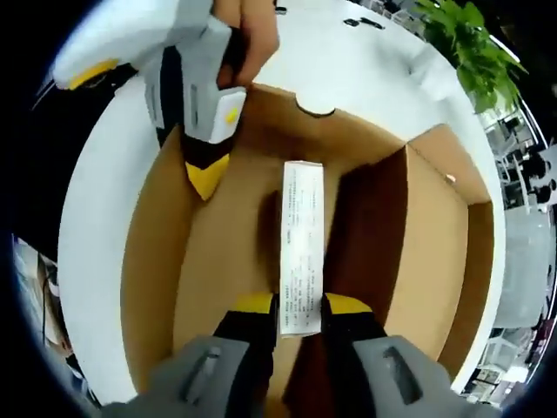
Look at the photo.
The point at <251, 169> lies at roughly 0.185 meters from the camera.
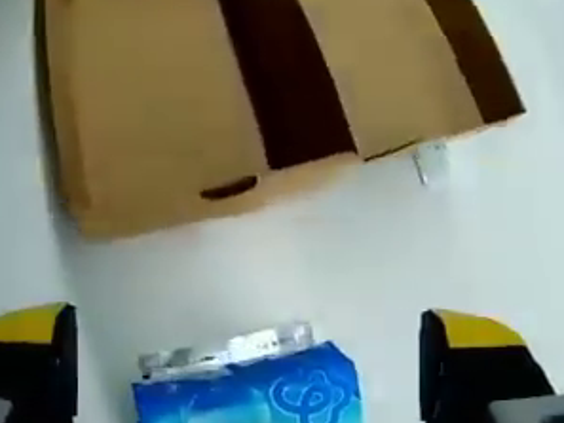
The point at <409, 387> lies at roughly 0.299 meters from the camera.
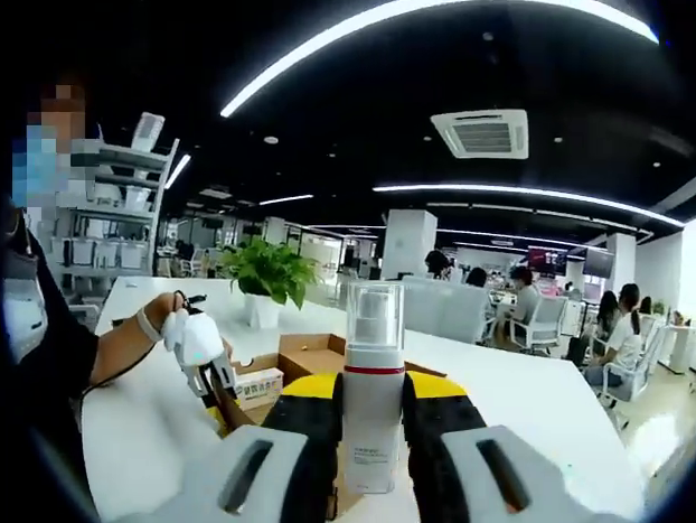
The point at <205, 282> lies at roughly 1.482 meters from the camera.
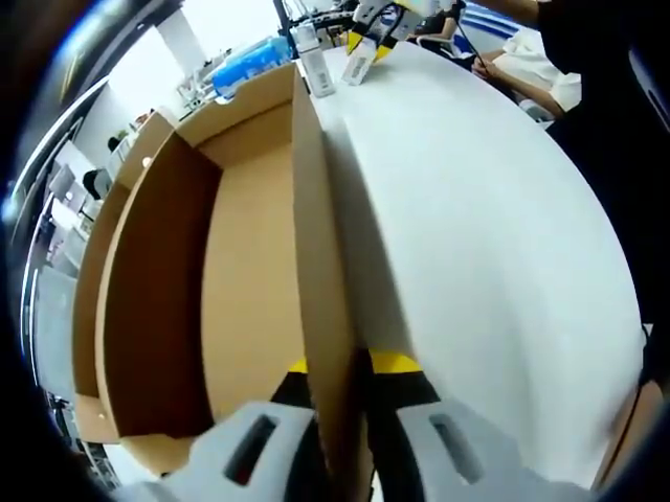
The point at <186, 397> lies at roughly 0.120 meters from the camera.
